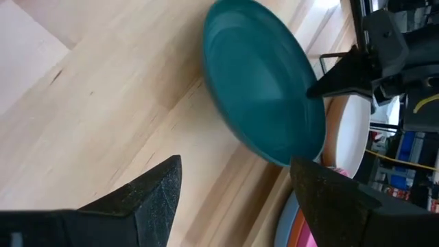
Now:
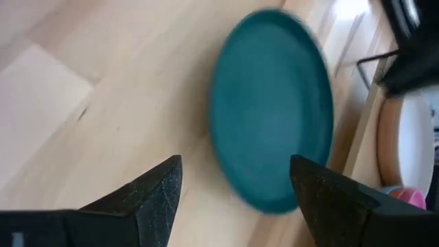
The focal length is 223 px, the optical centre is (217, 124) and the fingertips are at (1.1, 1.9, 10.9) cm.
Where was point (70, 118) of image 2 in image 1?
[45, 77]
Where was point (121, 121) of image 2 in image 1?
[96, 85]
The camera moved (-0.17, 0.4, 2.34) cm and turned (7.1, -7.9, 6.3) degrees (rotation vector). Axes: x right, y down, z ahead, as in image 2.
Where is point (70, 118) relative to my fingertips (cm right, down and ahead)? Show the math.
Match in image 1: (45, 77)
Lens distortion: small
Corrected for the turn = (45, 77) rotated by (-7.1, 7.9, -6.3) degrees = (89, 124)
Disparity in x = 89 − 70 = 19 px
Pixels from centre = 89 − 217 = -128 px
Depth = (focal length × move right − pixels from centre × move ahead) / disparity = (223 × (-0.17) − (-128) × 2.34) / 19 = (-37.91 − (-299.52)) / 19 = 261.61 / 19 = 13.8 cm
Right of the camera = (x − centre x) × depth / focal length = (70 − 217) × 13.8 / 223 = -9.1 cm
Down from the camera = (y − centre y) × depth / focal length = (118 − 124) × 13.8 / 223 = -0.4 cm
From the fingertips = (right, down, depth) − fingertips = (-9.1, -0.4, 13.8) − (1.1, 1.9, 10.9) = (-10.2, -2.3, 2.9) cm
Between the fingers? no
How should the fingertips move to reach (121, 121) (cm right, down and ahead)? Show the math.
Match in image 1: (96, 85)
Lens distortion: small, but the point shifts too little to triangulate reliably
Depth by eye ≈ 16.1 cm
Right of the camera = (x − centre x) × depth / focal length = (121 − 217) × 16.1 / 223 = -6.9 cm
Down from the camera = (y − centre y) × depth / focal length = (121 − 124) × 16.1 / 223 = -0.2 cm
From the fingertips = (right, down, depth) − fingertips = (-6.9, -0.2, 16.1) − (1.1, 1.9, 10.9) = (-8.0, -2.1, 5.2) cm
Between the fingers? no
